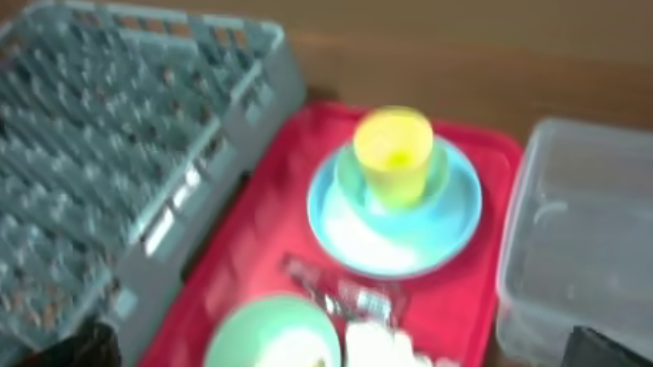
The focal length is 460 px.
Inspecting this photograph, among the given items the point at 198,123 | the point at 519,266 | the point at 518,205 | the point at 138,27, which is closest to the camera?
the point at 518,205

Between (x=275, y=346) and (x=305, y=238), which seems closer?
(x=275, y=346)

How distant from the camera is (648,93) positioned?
0.528 m

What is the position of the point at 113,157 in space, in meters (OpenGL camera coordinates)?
(-0.273, 0.034, -0.601)

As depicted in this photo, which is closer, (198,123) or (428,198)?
(428,198)

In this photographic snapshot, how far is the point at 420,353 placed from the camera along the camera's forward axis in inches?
16.24

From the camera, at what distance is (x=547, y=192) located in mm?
471

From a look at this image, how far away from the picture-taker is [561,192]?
0.464m

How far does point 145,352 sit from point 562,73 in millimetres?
579

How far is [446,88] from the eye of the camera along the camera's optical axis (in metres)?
0.598

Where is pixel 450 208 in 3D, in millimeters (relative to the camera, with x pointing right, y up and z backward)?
(132, -26, -486)

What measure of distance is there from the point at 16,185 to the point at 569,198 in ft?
2.206

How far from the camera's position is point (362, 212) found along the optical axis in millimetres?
467

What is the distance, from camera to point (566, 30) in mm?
553

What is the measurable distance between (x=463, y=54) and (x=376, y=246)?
316 mm

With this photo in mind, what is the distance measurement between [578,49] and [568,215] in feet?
0.792

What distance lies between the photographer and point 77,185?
596 mm

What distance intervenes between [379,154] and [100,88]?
18.46 inches

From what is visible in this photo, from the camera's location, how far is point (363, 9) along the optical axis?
0.654 metres

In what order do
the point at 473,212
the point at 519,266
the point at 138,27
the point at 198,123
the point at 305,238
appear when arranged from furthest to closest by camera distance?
the point at 138,27 → the point at 198,123 → the point at 305,238 → the point at 473,212 → the point at 519,266

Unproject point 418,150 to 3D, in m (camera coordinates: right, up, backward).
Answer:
(0.088, 0.032, -0.433)

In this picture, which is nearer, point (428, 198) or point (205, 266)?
point (428, 198)

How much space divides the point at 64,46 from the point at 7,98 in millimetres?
120
